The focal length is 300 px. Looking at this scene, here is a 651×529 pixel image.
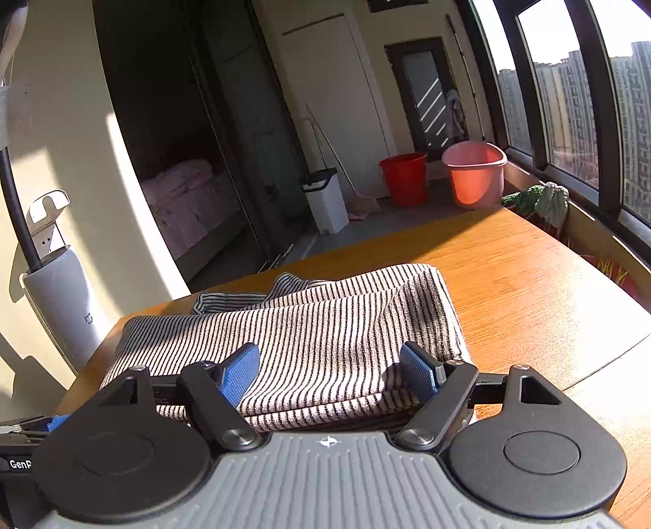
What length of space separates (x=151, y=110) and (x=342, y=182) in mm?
1472

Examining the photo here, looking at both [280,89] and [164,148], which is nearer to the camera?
[164,148]

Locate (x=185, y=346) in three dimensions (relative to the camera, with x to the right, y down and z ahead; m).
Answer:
(-0.090, 0.043, 0.174)

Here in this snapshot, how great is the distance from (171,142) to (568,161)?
2.34 meters

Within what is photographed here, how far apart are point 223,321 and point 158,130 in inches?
76.40

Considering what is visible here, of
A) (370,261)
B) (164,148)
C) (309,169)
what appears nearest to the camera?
(370,261)

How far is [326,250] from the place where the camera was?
1804 millimetres

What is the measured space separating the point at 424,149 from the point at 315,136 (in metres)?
0.86

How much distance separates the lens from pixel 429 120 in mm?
2020

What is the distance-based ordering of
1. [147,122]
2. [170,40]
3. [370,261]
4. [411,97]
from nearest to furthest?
1. [370,261]
2. [170,40]
3. [147,122]
4. [411,97]

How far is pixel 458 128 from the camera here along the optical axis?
196.6 cm

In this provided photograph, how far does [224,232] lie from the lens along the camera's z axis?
2.21m

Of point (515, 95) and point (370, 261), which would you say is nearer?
point (370, 261)

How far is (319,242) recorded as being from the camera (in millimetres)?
1941

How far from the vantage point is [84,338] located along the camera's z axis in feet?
1.14

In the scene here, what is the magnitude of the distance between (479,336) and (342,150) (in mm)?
2248

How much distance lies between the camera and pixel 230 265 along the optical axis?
1.90m

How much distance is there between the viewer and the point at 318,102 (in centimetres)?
204.5

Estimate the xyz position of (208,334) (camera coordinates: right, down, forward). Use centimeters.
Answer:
(-7.6, 3.6, 18.1)

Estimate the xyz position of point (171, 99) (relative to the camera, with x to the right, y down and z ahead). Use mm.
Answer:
(-975, -1112, 1467)

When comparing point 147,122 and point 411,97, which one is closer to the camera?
point 147,122

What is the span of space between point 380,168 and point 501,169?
0.96 meters

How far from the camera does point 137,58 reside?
3.685 ft
